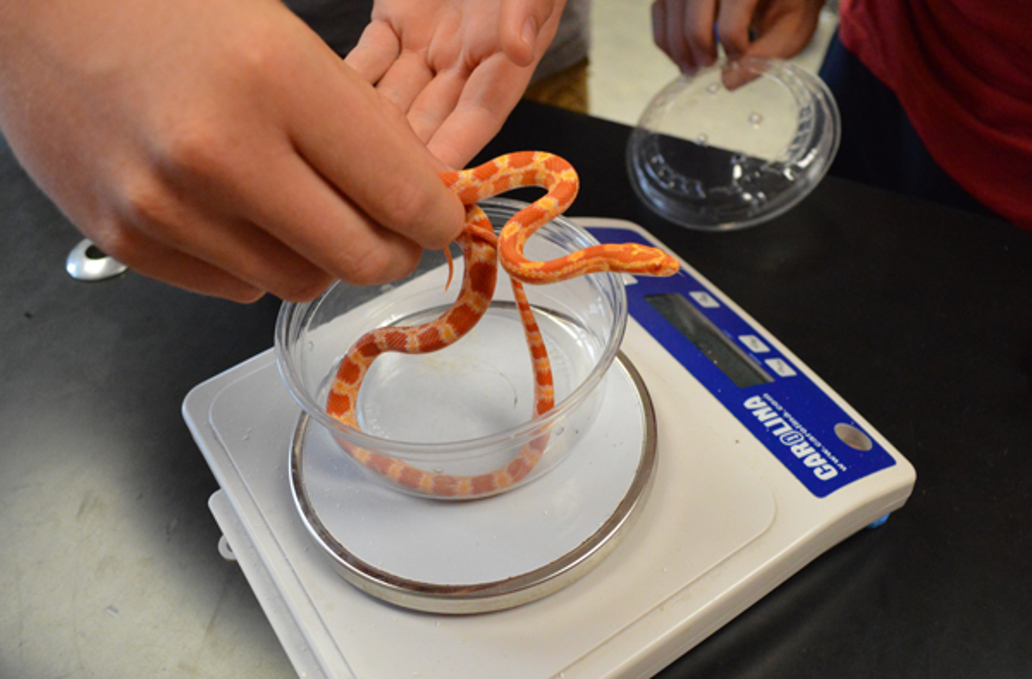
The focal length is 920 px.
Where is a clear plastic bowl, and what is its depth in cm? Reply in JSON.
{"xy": [468, 372], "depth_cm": 35.0}
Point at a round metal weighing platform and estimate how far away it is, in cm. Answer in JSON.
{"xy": [485, 528], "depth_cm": 30.1}
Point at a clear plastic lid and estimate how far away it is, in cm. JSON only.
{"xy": [733, 143], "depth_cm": 48.8}
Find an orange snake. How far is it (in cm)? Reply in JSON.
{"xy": [479, 303], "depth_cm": 32.5}
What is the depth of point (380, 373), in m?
0.353
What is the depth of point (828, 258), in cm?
43.2
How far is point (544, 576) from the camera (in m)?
0.286
